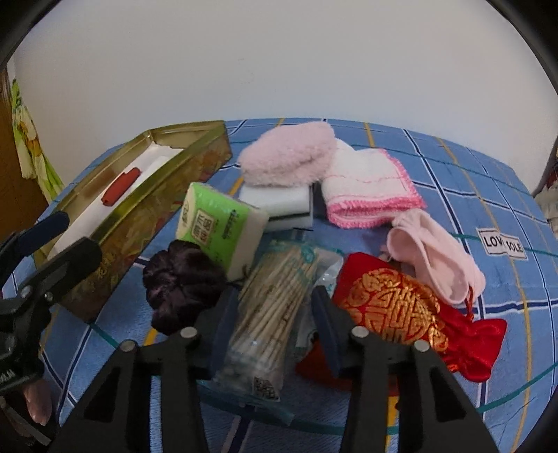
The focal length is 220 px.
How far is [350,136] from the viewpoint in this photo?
0.259 meters

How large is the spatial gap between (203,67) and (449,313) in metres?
0.460

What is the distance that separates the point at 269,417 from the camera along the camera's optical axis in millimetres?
76

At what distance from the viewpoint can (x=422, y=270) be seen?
0.091m

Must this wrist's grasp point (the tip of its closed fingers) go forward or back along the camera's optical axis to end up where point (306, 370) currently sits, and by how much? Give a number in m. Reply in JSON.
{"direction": "back", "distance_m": 0.045}

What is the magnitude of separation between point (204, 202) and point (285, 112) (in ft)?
0.973

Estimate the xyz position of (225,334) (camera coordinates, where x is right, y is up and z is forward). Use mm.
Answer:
(-19, -39, 78)

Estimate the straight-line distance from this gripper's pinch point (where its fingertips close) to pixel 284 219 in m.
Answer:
0.050

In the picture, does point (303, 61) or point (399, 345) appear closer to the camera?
point (399, 345)

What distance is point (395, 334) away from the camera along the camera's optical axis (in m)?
0.072

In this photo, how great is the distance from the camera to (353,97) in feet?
0.906

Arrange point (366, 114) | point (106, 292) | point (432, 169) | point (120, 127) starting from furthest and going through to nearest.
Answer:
point (120, 127) > point (366, 114) > point (432, 169) > point (106, 292)

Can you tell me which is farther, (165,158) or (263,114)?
(263,114)

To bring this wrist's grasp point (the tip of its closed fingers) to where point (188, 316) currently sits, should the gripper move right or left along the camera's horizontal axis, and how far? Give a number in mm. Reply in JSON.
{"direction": "left", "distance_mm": 42}

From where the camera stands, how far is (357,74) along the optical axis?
24.3cm

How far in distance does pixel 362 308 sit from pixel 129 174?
1.026ft

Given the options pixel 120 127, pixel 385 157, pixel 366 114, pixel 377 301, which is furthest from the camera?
pixel 120 127

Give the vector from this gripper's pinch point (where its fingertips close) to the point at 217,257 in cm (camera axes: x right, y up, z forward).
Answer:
(-3.1, 2.6, -1.5)

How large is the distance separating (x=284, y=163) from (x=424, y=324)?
11.7 centimetres

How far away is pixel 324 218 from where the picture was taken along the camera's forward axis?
0.516 feet

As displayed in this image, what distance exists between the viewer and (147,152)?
0.285m

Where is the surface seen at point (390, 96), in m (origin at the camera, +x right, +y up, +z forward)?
(0.192, 0.231, 0.251)

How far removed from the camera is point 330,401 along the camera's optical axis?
0.078 meters

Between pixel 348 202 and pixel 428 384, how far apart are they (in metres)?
0.113

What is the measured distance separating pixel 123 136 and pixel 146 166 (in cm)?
33.5

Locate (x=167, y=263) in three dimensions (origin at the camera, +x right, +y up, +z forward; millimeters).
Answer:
(-58, -14, 108)

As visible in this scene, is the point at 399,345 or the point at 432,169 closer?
the point at 399,345
